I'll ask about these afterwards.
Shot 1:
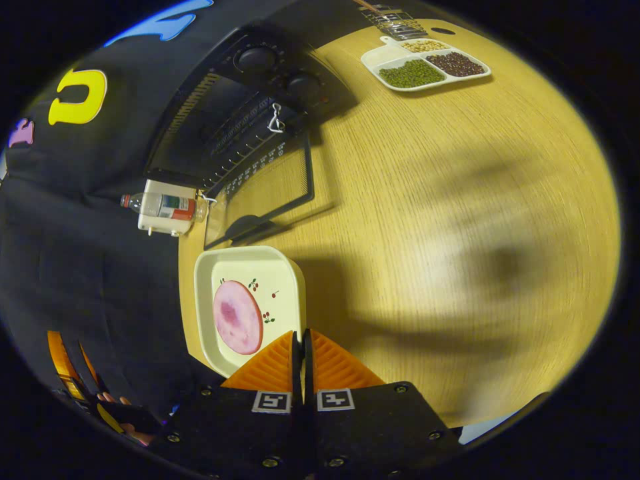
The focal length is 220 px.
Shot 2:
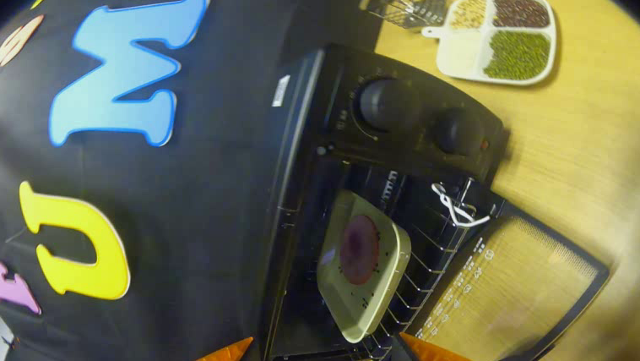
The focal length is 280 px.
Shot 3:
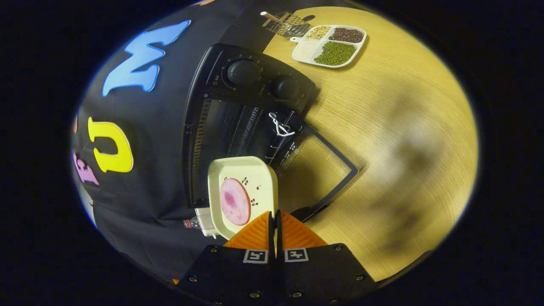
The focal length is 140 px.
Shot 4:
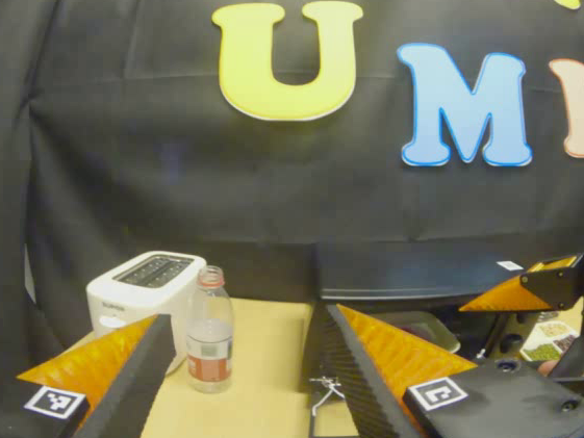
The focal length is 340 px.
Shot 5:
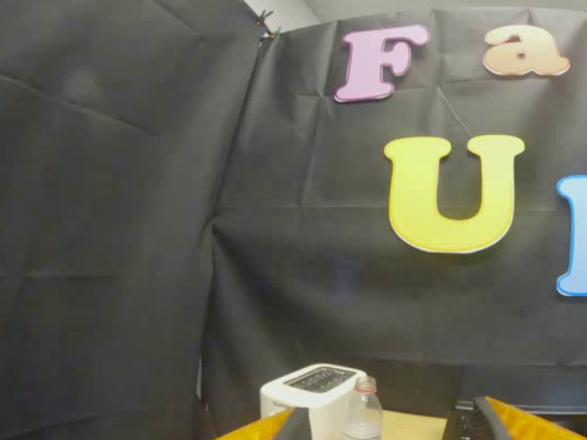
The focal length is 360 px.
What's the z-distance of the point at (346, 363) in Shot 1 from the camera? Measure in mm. 95 millimetres
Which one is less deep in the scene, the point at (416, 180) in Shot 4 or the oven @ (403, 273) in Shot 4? The oven @ (403, 273) in Shot 4
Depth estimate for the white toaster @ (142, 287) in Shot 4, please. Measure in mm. 442 millimetres
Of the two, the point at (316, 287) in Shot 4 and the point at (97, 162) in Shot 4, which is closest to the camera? The point at (316, 287) in Shot 4
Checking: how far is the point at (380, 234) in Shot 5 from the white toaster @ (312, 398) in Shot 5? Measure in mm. 492 millimetres
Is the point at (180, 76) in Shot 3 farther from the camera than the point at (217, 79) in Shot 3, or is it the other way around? The point at (180, 76) in Shot 3
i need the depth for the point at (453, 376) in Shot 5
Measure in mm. 687 millimetres
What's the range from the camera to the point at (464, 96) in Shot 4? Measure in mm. 667 millimetres
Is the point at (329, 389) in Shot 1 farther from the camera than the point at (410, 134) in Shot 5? No
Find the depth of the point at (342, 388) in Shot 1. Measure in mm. 73 millimetres
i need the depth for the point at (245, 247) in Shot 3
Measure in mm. 73 millimetres
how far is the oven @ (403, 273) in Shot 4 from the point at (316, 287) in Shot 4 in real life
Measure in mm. 130 millimetres
